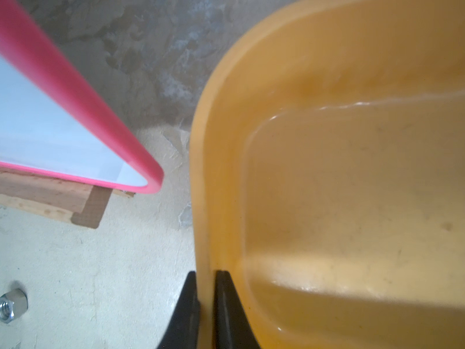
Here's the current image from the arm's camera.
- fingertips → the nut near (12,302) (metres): 0.245
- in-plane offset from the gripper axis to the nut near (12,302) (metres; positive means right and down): (-0.206, 0.117)
